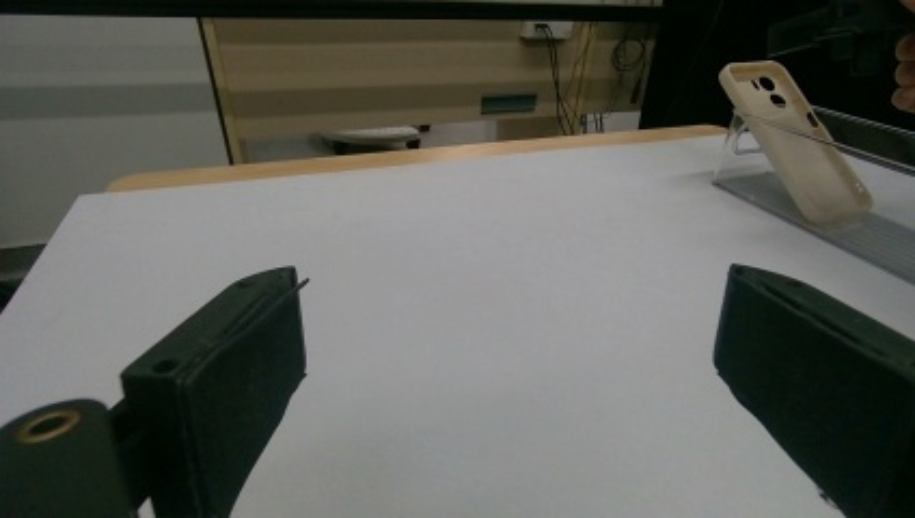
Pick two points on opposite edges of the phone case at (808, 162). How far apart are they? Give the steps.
True size ≈ 17.2 cm
Edge pixels: (742, 63), (847, 220)
Apparent size = √((847 − 742)² + (220 − 63)²) = 189 px
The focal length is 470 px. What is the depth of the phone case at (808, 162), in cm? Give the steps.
Distance from the camera = focal length × true size / apparent size = 470 × 17.2 / 189 = 42.8 cm
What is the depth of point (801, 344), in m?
0.075
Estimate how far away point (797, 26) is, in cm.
35.7
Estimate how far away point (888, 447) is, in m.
0.063
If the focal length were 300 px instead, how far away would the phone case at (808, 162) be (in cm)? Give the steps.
Distance from the camera = focal length × true size / apparent size = 300 × 17.2 / 189 = 27.3 cm
